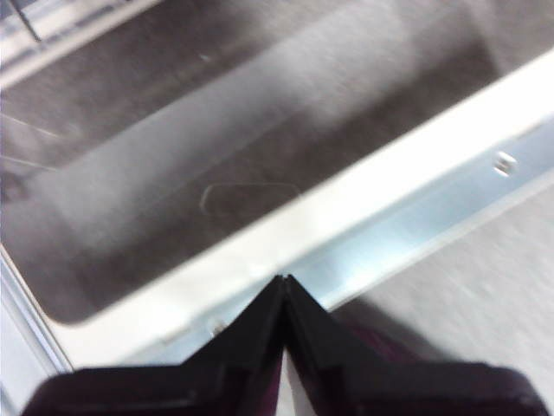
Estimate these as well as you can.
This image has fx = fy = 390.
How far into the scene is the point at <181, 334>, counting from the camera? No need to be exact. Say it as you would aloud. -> Fourteen centimetres
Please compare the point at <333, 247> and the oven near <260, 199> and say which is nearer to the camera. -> The point at <333, 247>
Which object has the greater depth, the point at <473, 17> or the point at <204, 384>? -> The point at <473, 17>
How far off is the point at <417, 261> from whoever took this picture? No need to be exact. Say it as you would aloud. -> Twenty centimetres
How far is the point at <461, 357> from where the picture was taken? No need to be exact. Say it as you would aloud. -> Twenty centimetres
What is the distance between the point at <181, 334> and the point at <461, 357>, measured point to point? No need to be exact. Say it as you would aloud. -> Fourteen centimetres
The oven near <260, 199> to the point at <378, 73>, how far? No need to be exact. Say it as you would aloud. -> Eight centimetres
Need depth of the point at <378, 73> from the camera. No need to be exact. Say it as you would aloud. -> Nineteen centimetres
